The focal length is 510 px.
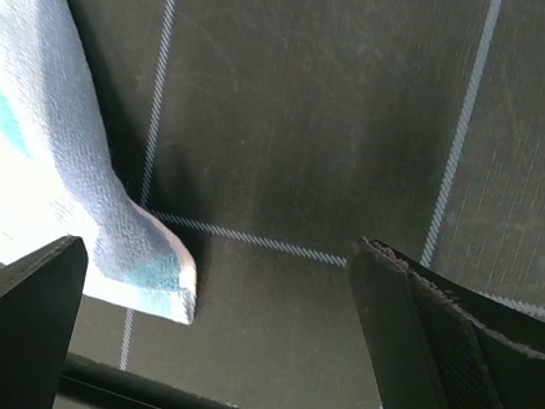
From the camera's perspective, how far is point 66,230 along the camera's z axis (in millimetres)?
197

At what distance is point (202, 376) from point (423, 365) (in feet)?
0.39

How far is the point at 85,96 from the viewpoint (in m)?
0.17

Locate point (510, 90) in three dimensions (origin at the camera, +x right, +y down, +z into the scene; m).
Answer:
(0.072, -0.034, 0.158)

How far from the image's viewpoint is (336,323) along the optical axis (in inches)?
7.31

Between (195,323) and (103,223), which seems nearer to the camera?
(103,223)

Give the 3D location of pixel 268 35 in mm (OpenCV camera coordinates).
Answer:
(-1, -57, 170)

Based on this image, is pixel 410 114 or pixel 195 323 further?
pixel 195 323

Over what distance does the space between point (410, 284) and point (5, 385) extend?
8.7cm

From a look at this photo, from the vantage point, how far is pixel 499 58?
157mm

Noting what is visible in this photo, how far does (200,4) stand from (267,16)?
2.4 centimetres

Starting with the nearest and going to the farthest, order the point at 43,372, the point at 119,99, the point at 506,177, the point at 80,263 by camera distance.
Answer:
the point at 43,372, the point at 80,263, the point at 506,177, the point at 119,99

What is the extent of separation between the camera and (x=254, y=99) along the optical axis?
17.6cm

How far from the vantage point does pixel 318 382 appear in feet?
0.63

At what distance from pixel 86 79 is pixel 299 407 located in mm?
146

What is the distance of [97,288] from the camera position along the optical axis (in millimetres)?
197

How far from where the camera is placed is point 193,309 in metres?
0.20

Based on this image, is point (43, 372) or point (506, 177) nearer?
point (43, 372)

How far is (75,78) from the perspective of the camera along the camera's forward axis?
0.17 m

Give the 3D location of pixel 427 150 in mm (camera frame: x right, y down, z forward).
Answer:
(49, -17, 167)

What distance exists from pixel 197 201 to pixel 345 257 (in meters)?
0.06

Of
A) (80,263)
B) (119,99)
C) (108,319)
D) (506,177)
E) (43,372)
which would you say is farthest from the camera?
(108,319)

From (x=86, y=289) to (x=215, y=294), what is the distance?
5.3 cm
